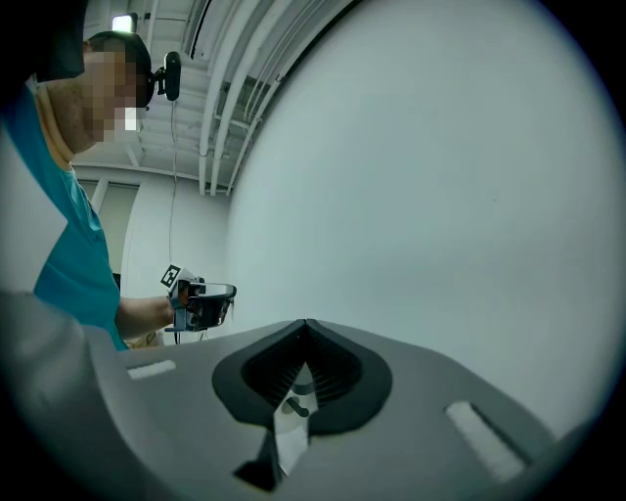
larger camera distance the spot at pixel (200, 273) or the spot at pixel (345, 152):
spot at pixel (200, 273)
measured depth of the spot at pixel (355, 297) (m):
0.21
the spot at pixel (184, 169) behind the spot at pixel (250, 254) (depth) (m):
1.01
